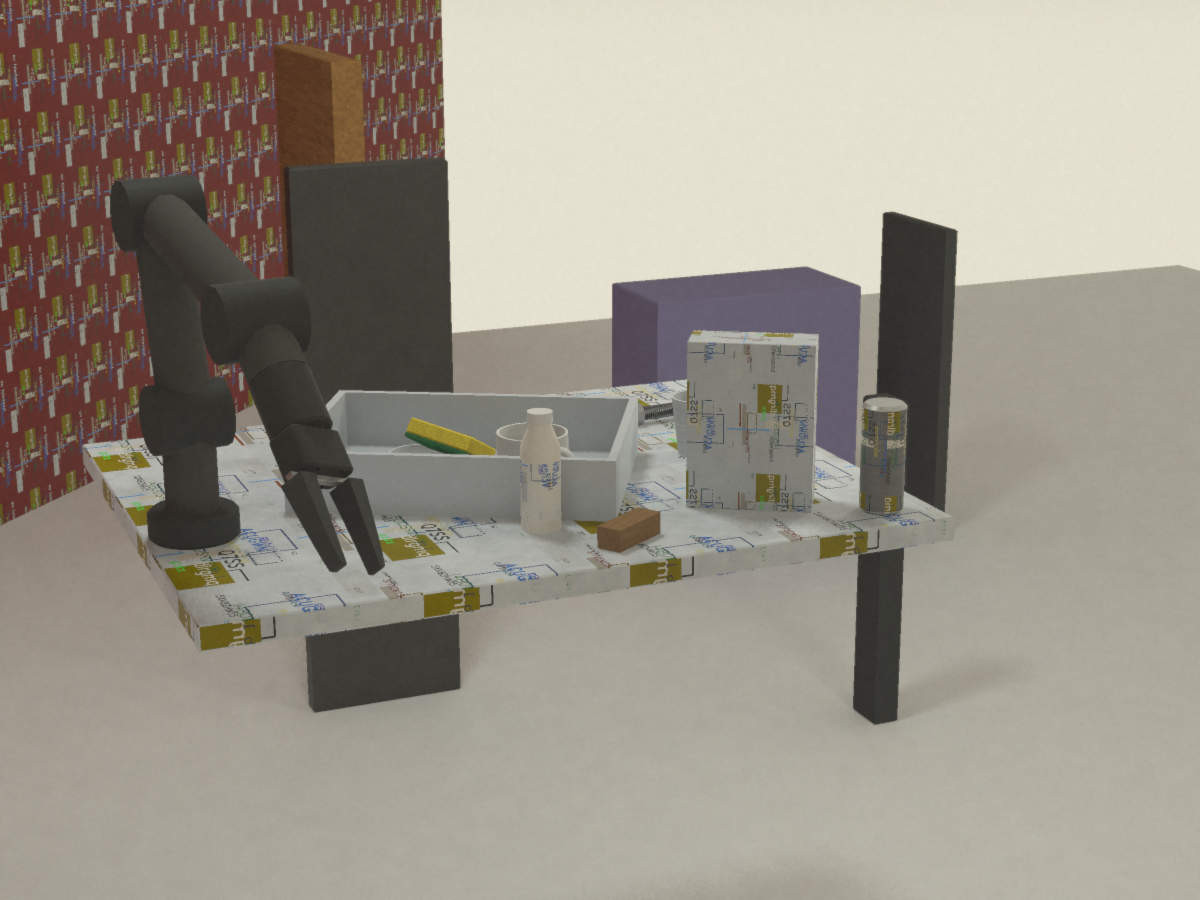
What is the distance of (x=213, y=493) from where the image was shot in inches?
90.82

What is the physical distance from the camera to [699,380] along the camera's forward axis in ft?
7.836

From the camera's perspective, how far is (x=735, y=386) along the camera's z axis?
2384 mm

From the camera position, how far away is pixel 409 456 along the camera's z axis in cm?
238.6

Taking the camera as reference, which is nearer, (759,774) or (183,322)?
(183,322)

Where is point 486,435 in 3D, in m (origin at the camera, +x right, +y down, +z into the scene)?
(-0.151, -0.019, 2.674)

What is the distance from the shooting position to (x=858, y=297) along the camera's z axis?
472.6 cm

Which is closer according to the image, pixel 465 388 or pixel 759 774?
pixel 759 774

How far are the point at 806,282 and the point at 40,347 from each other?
196.5 cm

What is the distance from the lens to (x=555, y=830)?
11.294 feet

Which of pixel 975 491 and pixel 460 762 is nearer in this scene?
pixel 460 762

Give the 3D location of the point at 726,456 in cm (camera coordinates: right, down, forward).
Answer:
(15.1, 0.8, 240.9)

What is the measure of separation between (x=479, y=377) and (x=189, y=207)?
14.083 ft

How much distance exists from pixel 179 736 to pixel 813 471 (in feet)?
6.001

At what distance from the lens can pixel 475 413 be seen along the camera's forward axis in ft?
8.749

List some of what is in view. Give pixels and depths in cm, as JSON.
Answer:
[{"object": "sponge", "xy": [445, 439], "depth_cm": 248.4}, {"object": "can", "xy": [882, 456], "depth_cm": 237.6}]

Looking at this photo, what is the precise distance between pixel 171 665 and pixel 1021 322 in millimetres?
4049

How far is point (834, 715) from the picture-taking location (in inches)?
153.79
